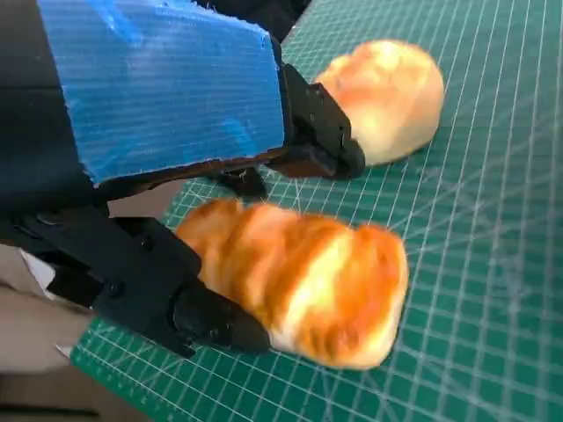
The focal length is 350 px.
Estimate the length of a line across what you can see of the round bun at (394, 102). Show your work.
Physical size ≈ 6.7 cm
Endpoints: (360, 45), (421, 147)
Size in the image = sqrt((421 - 360)^2 + (147 - 45)^2) = 119 px
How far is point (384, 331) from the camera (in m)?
0.113
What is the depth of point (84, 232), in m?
0.071
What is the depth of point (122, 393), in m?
0.172
